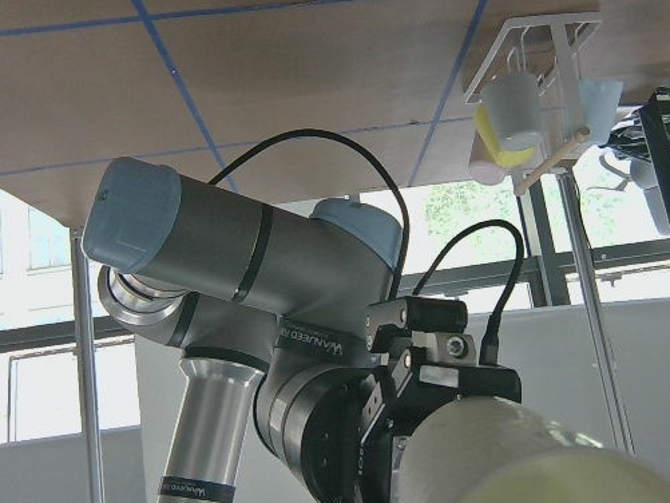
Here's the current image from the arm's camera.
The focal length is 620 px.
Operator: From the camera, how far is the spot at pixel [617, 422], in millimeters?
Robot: 1377 mm
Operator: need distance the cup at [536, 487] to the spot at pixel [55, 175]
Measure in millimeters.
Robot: 1081 mm
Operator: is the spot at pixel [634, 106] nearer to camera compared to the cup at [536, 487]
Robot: no
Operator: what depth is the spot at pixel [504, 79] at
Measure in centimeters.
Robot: 79.7 cm
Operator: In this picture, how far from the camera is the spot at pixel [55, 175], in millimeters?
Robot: 1118 mm
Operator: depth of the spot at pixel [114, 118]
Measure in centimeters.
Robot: 92.9 cm
